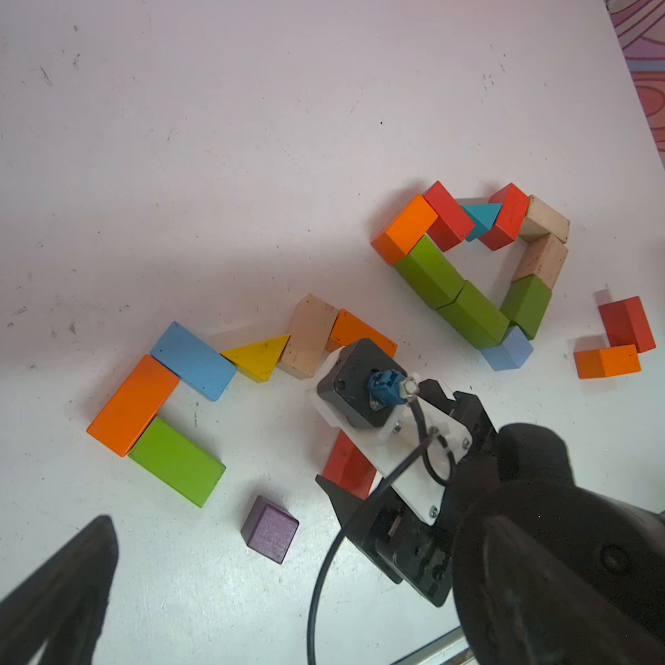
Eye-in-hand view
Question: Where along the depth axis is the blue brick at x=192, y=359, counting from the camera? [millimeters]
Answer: About 271 mm.

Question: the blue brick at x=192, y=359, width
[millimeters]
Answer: About 29 mm.

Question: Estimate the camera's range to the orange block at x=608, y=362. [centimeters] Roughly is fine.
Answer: About 40 cm.

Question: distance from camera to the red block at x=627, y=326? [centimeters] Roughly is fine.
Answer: About 43 cm.

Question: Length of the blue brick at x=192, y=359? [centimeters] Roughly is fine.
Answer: About 6 cm.

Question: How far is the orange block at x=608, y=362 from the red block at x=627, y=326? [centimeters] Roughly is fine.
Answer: About 7 cm.

